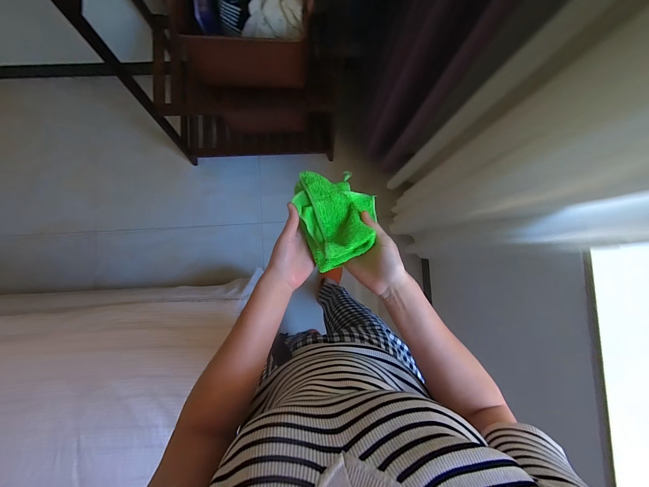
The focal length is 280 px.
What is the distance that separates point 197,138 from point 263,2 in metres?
0.66

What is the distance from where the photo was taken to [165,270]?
53.73 inches

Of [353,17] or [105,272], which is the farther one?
[105,272]

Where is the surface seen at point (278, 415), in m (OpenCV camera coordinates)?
(-0.043, 0.161, 0.265)

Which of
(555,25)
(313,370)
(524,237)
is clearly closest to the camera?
(313,370)

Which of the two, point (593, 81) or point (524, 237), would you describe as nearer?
point (593, 81)

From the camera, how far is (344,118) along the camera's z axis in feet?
4.11

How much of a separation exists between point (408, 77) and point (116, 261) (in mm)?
1453

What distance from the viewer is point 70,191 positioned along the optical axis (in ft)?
5.58

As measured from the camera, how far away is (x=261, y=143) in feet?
4.21

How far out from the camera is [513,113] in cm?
59.8

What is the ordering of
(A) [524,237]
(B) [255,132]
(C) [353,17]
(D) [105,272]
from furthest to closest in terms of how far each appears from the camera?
(D) [105,272] > (B) [255,132] > (C) [353,17] > (A) [524,237]

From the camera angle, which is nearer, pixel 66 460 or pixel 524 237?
pixel 524 237

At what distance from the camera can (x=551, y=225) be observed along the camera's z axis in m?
0.59

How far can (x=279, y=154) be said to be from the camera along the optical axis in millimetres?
1362

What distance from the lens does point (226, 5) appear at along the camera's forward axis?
0.85 meters

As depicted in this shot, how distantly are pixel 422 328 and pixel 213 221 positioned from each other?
3.943 feet

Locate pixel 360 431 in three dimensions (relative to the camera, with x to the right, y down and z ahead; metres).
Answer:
(0.031, 0.162, 0.244)

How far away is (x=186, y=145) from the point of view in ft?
4.24

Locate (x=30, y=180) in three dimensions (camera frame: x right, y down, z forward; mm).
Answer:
(-1610, -344, 1544)

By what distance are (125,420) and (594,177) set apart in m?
1.23

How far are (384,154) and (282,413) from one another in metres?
1.14

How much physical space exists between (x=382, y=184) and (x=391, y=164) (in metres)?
0.12
